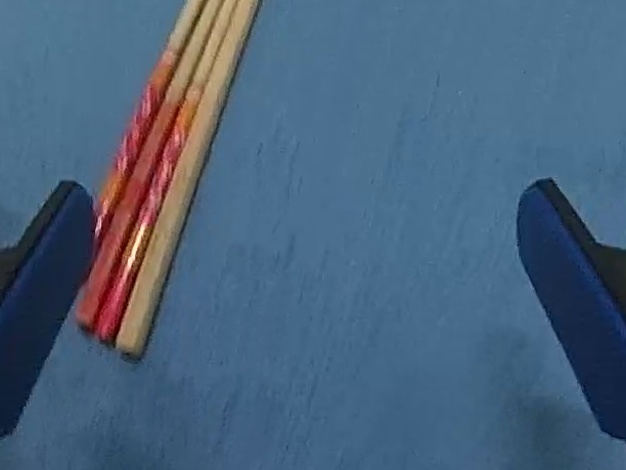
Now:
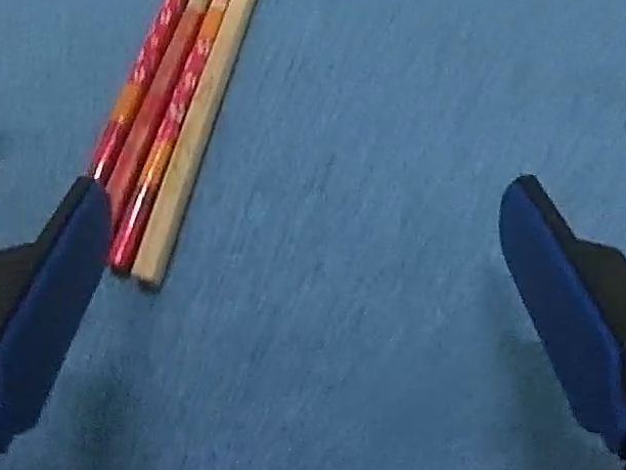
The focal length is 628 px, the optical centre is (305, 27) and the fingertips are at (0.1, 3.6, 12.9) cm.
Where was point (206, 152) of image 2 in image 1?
[182, 234]
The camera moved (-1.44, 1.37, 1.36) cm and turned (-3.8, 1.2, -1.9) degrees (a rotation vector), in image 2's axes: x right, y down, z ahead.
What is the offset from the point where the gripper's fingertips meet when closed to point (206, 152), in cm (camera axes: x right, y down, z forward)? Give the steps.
Match in image 1: (182, 234)
Lens distortion: too large to triangulate
Estimated depth ≈ 15.8 cm
Right of the camera = (x - centre x) × depth / focal length = (206 - 305) × 15.8 / 628 = -2.5 cm
Down from the camera = (y - centre y) × depth / focal length = (152 - 27) × 15.8 / 628 = 3.1 cm
Offset = (right, down, depth) - fingertips = (-2.5, 3.1, 15.8) - (0.1, 3.6, 12.9) = (-2.6, -0.5, 2.9) cm
If I closed now, would that point be between the fingertips? no
